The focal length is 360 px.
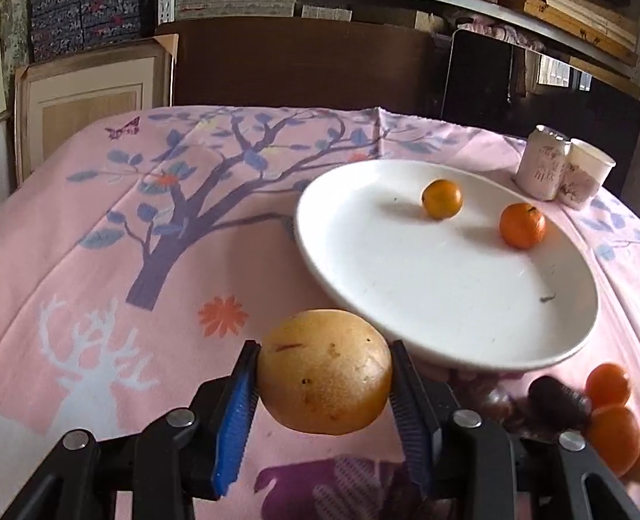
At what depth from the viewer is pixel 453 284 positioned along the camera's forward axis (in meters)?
0.26

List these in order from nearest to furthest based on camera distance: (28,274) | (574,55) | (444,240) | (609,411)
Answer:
(609,411) → (28,274) → (444,240) → (574,55)

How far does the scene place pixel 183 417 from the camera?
0.241 feet

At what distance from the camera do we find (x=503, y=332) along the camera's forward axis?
0.736ft

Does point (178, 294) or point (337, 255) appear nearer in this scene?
point (178, 294)

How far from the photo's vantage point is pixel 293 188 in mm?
359

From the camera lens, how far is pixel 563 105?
3.358ft

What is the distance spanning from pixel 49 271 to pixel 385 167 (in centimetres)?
32.3

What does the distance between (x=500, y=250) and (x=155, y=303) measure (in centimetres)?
28.9

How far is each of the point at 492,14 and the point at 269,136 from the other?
1057 mm

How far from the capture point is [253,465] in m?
0.15

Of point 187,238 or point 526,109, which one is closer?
point 187,238

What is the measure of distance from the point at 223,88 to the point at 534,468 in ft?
3.84

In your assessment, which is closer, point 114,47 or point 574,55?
point 114,47

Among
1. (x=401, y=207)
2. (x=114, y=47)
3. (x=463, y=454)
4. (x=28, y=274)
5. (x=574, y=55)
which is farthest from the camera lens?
(x=574, y=55)

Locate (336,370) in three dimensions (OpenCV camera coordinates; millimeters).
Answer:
(5, 31, 97)

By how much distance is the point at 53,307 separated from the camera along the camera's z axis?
20.2 centimetres

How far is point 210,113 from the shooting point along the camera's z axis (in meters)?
0.50

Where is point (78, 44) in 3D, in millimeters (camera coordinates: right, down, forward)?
(-876, -781, 912)

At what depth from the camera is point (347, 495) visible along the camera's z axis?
14.6 cm

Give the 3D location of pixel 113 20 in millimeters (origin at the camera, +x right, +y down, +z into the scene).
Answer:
(-716, -830, 892)

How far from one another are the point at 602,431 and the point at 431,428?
156 millimetres

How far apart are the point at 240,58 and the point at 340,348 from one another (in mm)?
1116
